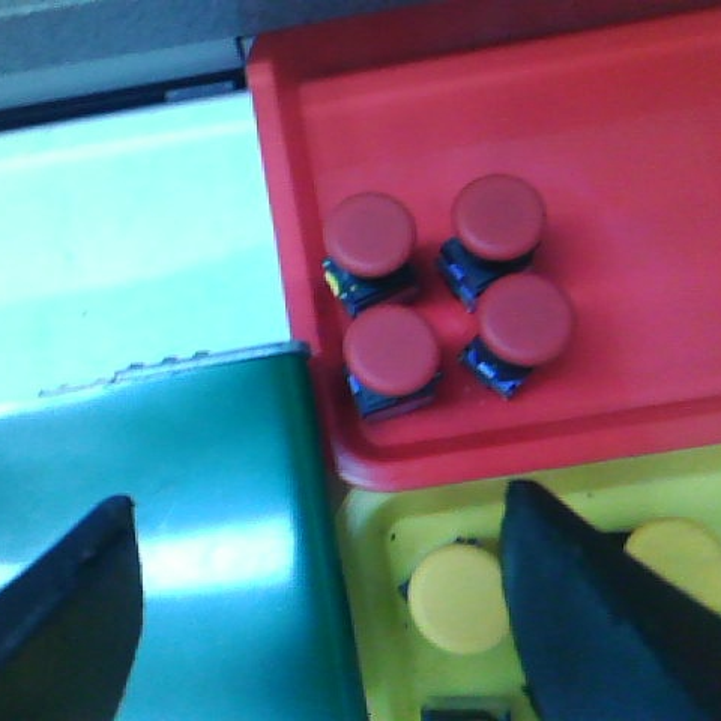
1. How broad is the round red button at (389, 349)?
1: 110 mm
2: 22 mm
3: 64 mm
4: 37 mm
4: 37 mm
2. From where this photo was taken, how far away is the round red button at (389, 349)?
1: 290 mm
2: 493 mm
1: 290 mm
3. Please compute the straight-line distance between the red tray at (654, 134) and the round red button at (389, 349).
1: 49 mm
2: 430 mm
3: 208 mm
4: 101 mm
3: 208 mm
